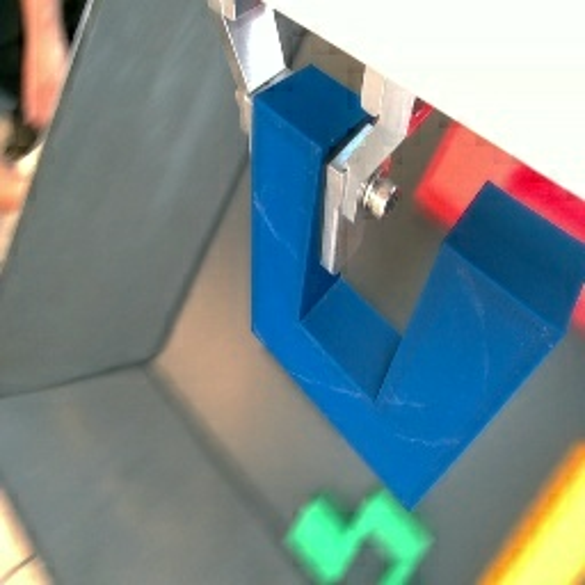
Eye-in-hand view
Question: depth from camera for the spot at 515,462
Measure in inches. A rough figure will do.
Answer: Close to 14 inches.

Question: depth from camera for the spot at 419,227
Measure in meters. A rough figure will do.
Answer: 0.40 meters, roughly.

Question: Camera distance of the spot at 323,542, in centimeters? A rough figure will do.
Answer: 40 centimeters from the camera.

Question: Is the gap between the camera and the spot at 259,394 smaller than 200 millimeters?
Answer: no

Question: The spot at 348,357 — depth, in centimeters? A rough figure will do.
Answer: Maybe 15 centimeters.

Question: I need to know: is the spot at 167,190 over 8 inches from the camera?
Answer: yes

